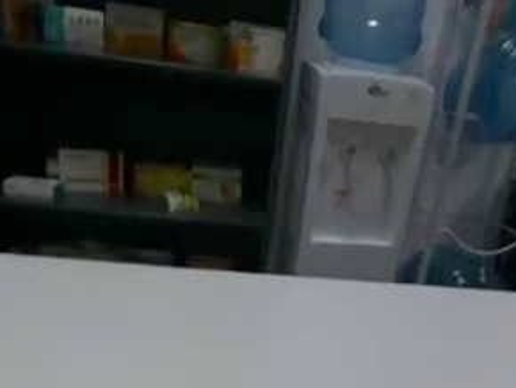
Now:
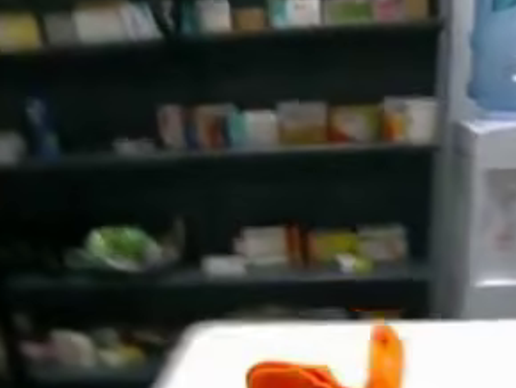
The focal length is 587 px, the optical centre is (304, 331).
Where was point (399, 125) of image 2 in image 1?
[244, 54]
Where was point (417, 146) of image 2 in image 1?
[260, 80]
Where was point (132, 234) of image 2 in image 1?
out of view
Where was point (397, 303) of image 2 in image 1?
[228, 251]
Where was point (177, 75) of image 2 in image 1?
out of view
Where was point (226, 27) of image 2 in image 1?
out of view
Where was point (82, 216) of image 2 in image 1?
out of view
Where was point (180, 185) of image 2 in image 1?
out of view
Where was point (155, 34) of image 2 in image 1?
out of view
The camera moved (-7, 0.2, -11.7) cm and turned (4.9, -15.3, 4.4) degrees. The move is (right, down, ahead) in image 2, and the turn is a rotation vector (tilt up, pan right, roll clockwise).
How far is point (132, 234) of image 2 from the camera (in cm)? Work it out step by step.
Match in image 1: out of view, so can't triangulate
Depth ≈ 180.2 cm
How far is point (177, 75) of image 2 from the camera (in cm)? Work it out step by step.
Match in image 1: out of view, so can't triangulate
Depth ≈ 183.4 cm
